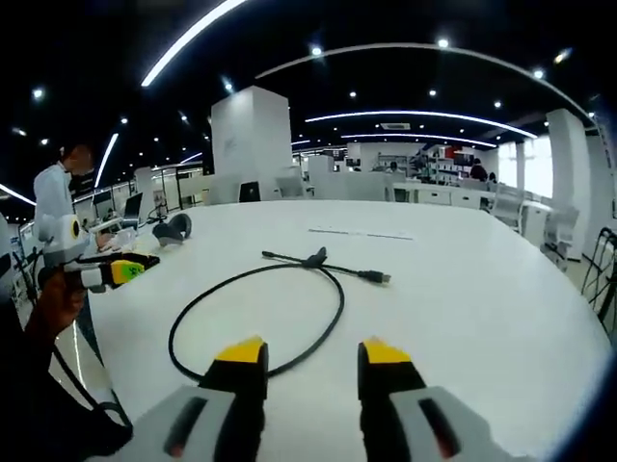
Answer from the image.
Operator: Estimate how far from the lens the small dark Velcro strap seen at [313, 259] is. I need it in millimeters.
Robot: ~391 millimeters
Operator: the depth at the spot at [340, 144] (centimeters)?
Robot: ~550.5 centimeters
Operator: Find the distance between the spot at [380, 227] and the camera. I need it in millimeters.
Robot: ~579 millimeters
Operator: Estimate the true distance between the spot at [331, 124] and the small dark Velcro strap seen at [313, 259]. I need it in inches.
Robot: ~242.6 inches
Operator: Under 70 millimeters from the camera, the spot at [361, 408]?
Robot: No
